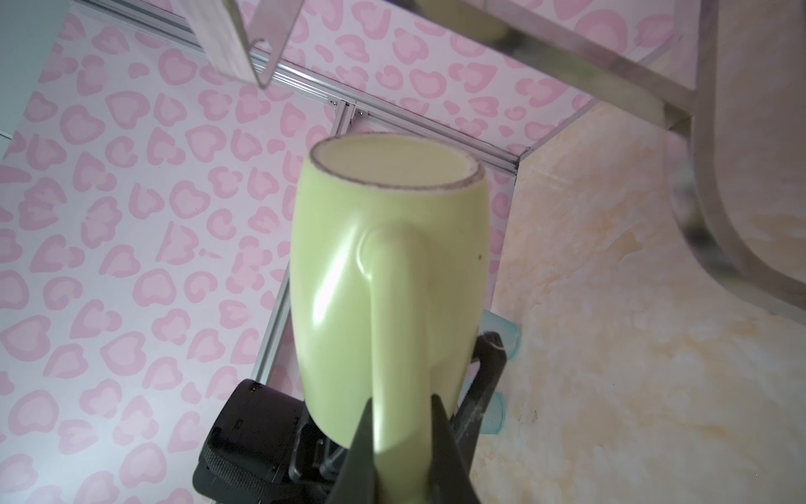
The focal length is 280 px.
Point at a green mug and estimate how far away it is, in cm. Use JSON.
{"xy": [390, 228], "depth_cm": 6.9}
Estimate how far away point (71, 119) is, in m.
0.529
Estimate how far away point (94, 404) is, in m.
0.493
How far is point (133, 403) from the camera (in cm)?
50.3
